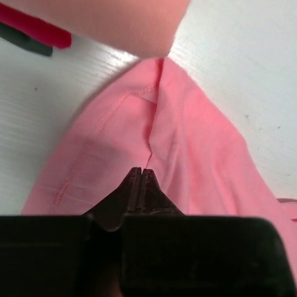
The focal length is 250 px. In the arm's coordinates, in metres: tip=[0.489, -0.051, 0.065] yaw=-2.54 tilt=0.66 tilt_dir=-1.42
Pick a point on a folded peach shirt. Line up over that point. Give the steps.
Folded peach shirt: pixel (112, 16)
Spot straight below the gripper: (127, 153)
Gap right in the image ≈ -0.023 m
Gap up in the image ≈ 0.074 m
Image right, in the arm's axes = (cos(yaw), sin(yaw)) = (cos(-2.54), sin(-2.54)) = (-0.824, -0.566)
Image up, in the arm's axes = (-sin(yaw), cos(yaw)) = (0.566, -0.824)
Move = gap right * image right + gap up * image up = -0.023 * (-0.824, -0.566) + 0.074 * (0.566, -0.824) = (0.061, -0.048) m
New position = tip + move = (0.489, -0.051) + (0.061, -0.048) = (0.550, -0.099) m
Length of the move = sqrt(0.061^2 + (-0.048)^2) = 0.078 m
Lined up before moving (within 0.02 m)? 0.078 >= 0.02, so no
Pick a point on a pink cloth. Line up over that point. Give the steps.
Pink cloth: pixel (195, 150)
Spot straight below the gripper: (127, 153)
Gap right in the image ≈ 0.051 m
Gap up in the image ≈ -0.001 m
Image right, in the arm's axes = (cos(yaw), sin(yaw)) = (cos(-2.54), sin(-2.54)) = (-0.824, -0.566)
Image up, in the arm's axes = (-sin(yaw), cos(yaw)) = (0.566, -0.824)
Move = gap right * image right + gap up * image up = 0.051 * (-0.824, -0.566) + (-0.001) * (0.566, -0.824) = (-0.043, -0.028) m
New position = tip + move = (0.489, -0.051) + (-0.043, -0.028) = (0.446, -0.079) m
Length of the move = sqrt((-0.043)^2 + (-0.028)^2) = 0.051 m
Lined up before moving (within 0.02 m)? 0.051 >= 0.02, so no
